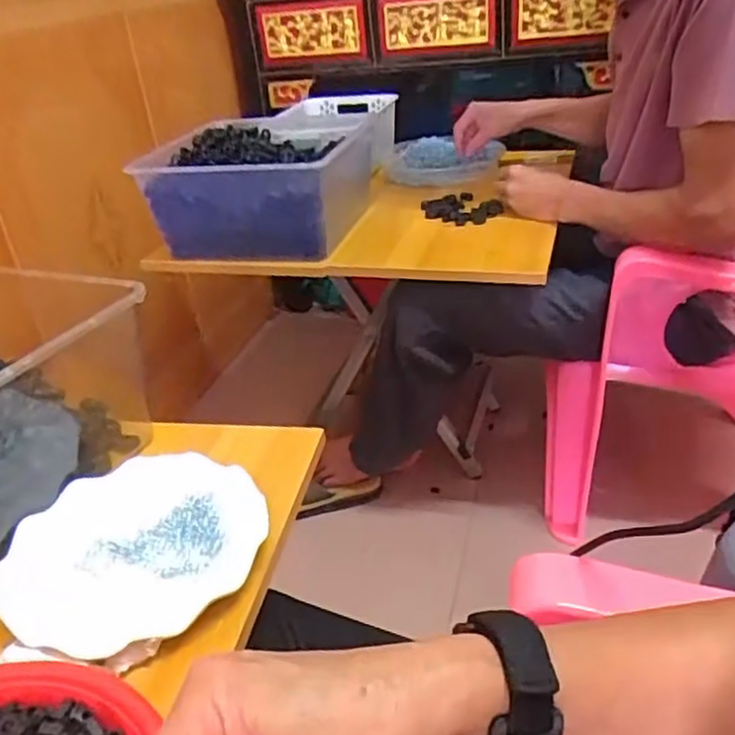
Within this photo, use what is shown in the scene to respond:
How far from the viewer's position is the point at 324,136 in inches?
47.75

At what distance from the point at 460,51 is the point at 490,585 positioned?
1.20m

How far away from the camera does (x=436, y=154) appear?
1385mm

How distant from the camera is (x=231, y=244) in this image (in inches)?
41.29

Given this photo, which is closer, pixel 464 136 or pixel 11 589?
pixel 11 589

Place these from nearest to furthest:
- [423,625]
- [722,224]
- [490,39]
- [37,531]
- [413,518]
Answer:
[37,531] → [722,224] → [423,625] → [413,518] → [490,39]

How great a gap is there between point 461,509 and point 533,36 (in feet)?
3.51

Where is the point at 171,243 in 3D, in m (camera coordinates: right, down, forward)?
(-0.298, -0.189, 1.055)

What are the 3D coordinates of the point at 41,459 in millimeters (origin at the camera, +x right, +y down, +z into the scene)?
(-278, 78, 591)

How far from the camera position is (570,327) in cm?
99.0

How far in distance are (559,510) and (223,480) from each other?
79.1cm

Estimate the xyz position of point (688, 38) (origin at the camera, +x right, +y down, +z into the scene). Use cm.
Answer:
(36.6, -37.5, 78.9)

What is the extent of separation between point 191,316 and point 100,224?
46.0cm

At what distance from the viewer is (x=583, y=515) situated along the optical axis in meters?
1.18

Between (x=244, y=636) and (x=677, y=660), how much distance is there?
0.905 ft

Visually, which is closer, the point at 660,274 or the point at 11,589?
the point at 11,589

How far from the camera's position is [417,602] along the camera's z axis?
1154mm

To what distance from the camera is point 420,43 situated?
1642 mm

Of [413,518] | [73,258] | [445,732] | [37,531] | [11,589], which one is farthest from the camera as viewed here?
[73,258]

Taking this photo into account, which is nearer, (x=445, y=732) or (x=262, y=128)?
(x=445, y=732)

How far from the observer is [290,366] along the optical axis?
1.93 m

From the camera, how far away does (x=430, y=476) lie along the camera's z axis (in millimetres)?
1336

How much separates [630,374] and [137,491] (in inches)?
30.01
